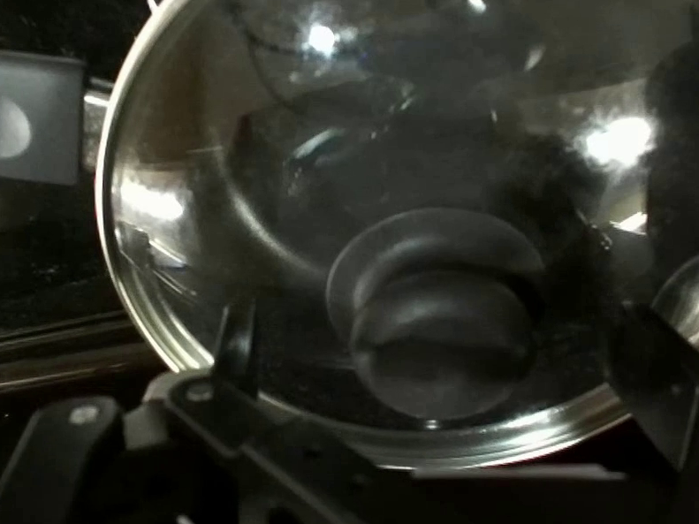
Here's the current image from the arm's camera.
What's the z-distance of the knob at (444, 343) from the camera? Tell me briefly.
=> Roughly 15.2cm.
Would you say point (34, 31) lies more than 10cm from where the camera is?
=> yes
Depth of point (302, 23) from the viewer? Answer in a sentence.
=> It's 15.9cm away.
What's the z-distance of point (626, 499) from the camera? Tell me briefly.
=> 9.4cm from the camera.
